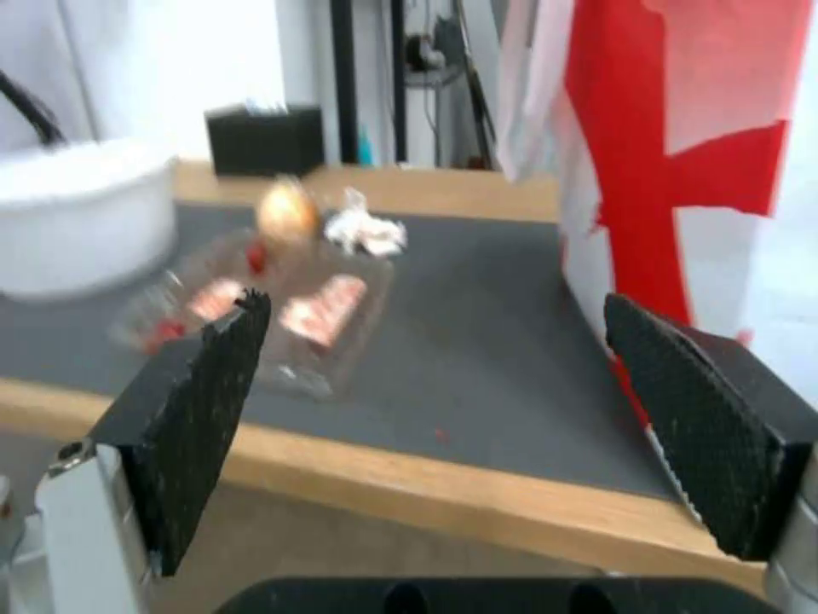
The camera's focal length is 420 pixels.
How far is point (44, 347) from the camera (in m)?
0.391
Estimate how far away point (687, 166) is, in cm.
20.9
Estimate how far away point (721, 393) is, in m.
0.082
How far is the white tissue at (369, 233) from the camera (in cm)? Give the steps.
Physical size ≈ 9.3 cm
Edge pixels: (338, 212), (398, 253)
Size in the image = √((398 − 338)² + (253 − 212)²) = 73 px
Distance from the camera = focal length × physical size ÷ size in the image = 420 × 9.3 ÷ 73 = 53.5 cm
